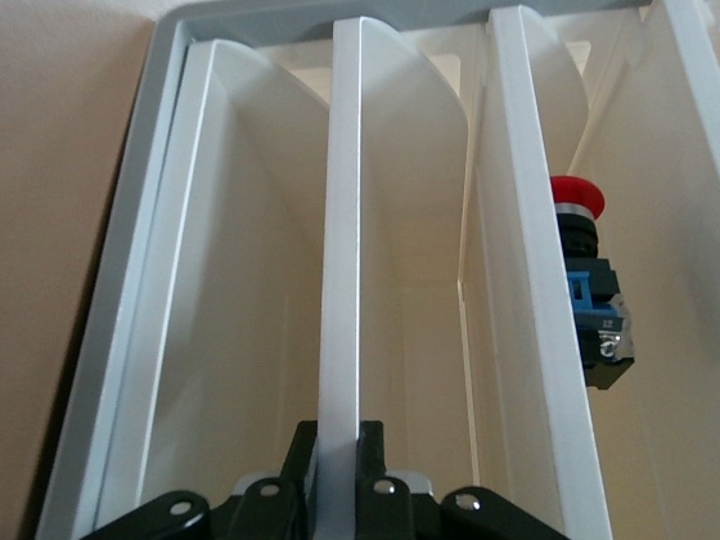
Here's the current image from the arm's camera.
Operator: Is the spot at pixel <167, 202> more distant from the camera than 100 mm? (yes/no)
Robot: yes
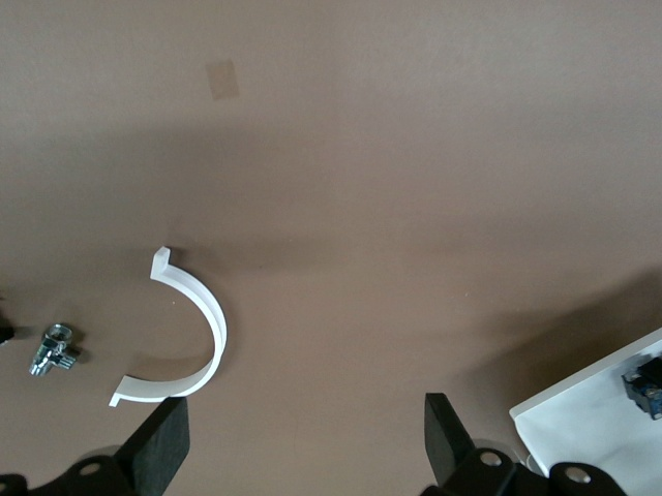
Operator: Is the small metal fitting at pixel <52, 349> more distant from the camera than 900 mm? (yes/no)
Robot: no
